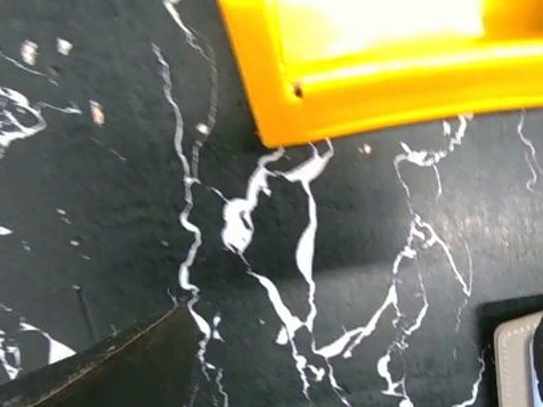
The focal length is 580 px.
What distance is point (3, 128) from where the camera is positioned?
22.3 centimetres

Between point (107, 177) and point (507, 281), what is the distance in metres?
0.163

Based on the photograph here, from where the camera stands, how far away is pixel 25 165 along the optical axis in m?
0.226

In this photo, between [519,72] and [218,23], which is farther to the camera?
[218,23]

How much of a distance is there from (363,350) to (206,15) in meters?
0.142

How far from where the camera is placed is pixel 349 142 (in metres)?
0.220

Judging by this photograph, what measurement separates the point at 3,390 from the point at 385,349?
16.6cm

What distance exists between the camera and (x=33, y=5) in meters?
0.216

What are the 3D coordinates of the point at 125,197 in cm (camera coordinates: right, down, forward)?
(-5.3, -0.2, 22.7)

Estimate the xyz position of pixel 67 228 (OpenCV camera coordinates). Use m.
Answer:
(-0.074, 0.010, 0.229)

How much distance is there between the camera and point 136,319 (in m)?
0.235

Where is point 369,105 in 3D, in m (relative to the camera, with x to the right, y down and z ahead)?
(0.031, -0.031, 0.182)

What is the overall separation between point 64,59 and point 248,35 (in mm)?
96

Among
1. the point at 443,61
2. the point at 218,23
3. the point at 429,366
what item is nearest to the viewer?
the point at 443,61

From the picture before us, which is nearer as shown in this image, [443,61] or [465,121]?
[443,61]

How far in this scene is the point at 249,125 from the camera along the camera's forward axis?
0.724 ft

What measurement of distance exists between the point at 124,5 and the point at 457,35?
118 mm

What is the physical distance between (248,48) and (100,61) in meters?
0.084

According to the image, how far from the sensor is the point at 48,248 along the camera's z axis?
0.758ft

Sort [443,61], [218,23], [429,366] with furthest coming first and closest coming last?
1. [429,366]
2. [218,23]
3. [443,61]

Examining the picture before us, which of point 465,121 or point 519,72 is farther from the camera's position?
point 465,121

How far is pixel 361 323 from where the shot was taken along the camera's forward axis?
233 millimetres

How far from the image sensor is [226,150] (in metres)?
0.222
